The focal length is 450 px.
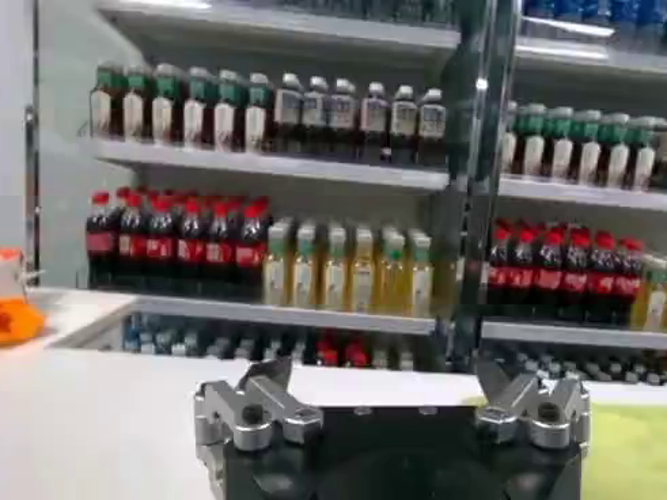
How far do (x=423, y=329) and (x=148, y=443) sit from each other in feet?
2.575

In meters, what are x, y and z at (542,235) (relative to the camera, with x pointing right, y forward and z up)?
(0.543, 1.129, 0.037)

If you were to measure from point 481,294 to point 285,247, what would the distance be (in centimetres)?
47.6

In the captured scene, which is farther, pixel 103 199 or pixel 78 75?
pixel 78 75

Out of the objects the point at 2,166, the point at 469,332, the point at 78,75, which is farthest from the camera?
the point at 2,166

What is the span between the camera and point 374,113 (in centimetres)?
109.8

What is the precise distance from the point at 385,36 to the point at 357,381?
873 millimetres

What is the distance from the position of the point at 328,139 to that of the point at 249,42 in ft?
1.263

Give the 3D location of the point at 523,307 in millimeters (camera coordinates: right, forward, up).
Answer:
(491, 1122, -149)

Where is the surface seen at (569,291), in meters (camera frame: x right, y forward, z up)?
(0.605, 1.107, -0.106)

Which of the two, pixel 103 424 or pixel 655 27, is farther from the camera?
pixel 655 27

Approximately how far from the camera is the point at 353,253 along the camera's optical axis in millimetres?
1123

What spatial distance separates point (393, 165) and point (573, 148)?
0.470 meters

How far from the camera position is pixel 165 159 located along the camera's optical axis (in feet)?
3.542

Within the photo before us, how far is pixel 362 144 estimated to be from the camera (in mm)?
1125

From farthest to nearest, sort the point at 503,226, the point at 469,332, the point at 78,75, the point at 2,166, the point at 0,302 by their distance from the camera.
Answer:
1. the point at 2,166
2. the point at 78,75
3. the point at 503,226
4. the point at 469,332
5. the point at 0,302

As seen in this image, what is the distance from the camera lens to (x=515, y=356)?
4.079ft

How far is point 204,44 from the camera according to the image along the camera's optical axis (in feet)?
4.211

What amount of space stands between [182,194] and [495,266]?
836 millimetres

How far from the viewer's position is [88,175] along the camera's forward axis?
1.409 meters

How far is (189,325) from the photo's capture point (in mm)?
1297

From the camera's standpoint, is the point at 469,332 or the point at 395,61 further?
the point at 395,61

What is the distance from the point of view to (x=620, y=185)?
3.653ft
